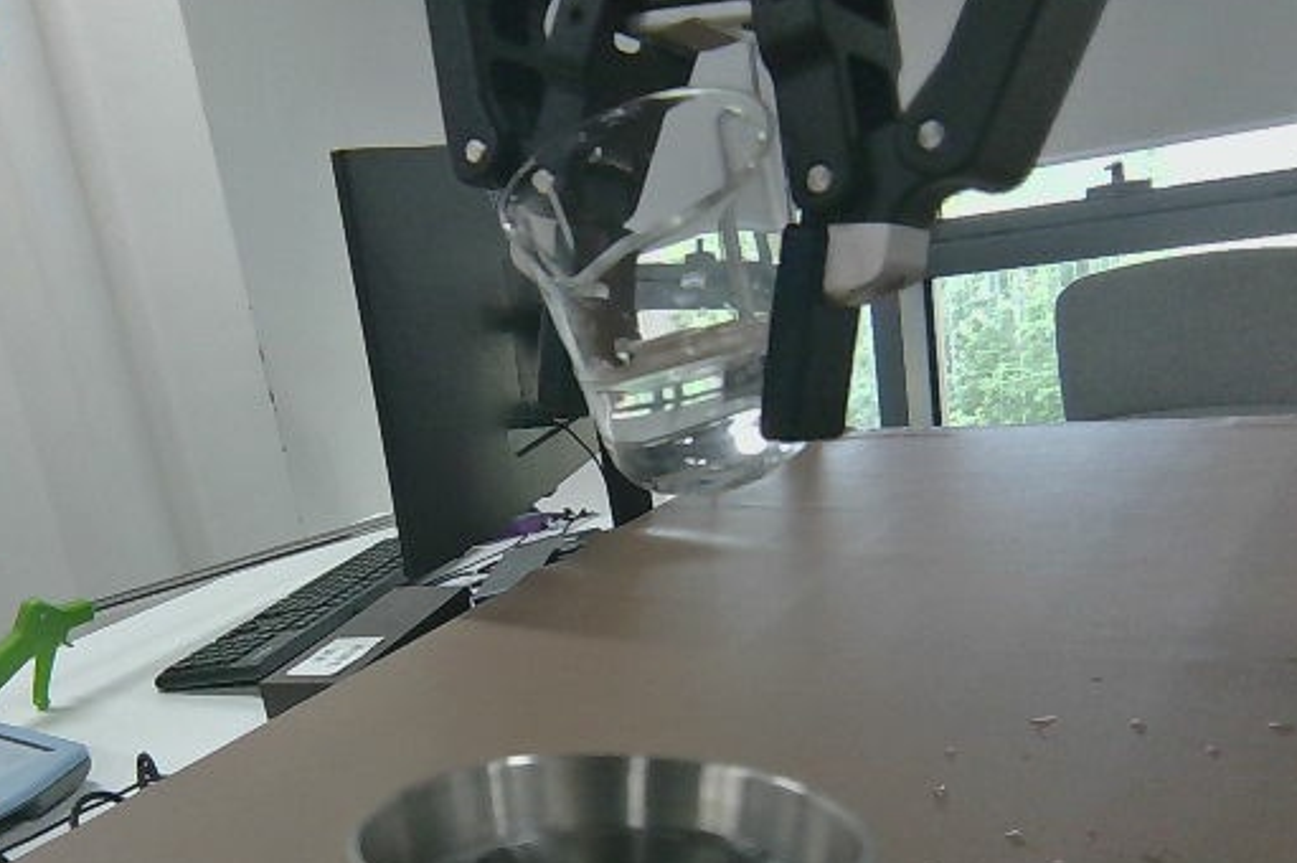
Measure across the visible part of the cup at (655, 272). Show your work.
Physical size: about 6.9 cm
Edge pixels: (626, 105), (693, 490)
Apparent size = sqrt((693 - 626)^2 + (490 - 105)^2) = 391 px
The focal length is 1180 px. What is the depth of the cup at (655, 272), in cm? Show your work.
Distance from the camera = focal length * physical size / apparent size = 1180 * 6.9 / 391 = 20.8 cm
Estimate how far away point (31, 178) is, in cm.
230.5
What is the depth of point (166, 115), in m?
2.223
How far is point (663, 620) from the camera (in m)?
0.820
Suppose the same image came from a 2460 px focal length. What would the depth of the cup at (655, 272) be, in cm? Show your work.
Distance from the camera = focal length * physical size / apparent size = 2460 * 6.9 / 391 = 43.4 cm
